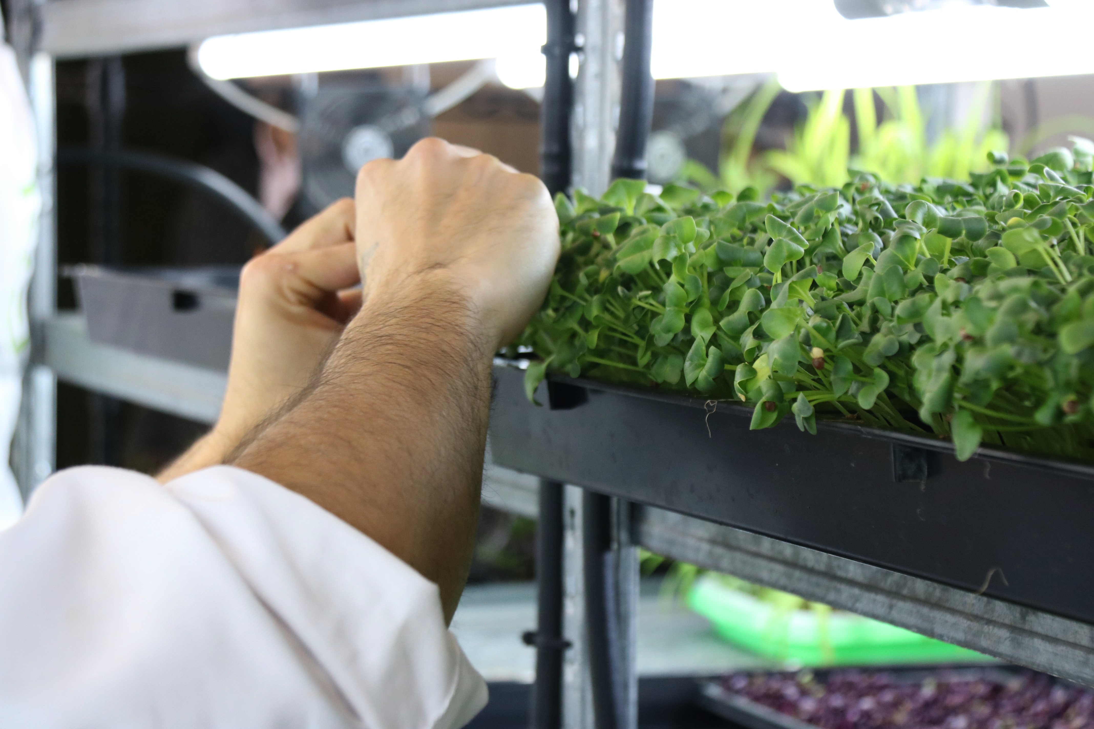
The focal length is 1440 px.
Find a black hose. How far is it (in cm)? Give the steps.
Location: (188, 178)
Opposite edges: (59, 150), (284, 233)
Apparent size = sqrt((284 - 59)**2 + (233 - 150)**2) = 240 px
Real size ~ 23.7 cm
Distance from the camera = focal length * real size / apparent size = 1440 * 23.7 / 240 = 142.2 cm
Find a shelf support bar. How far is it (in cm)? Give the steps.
Location: (42, 298)
Opposite edges: (25, 499), (48, 56)
Apparent size = sqrt((48 - 25)**2 + (499 - 56)**2) = 444 px
Real size ~ 41.7 cm
Distance from the camera = focal length * real size / apparent size = 1440 * 41.7 / 444 = 135.2 cm
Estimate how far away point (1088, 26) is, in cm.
103.5
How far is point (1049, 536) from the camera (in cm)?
67.2
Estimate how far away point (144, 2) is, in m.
1.18
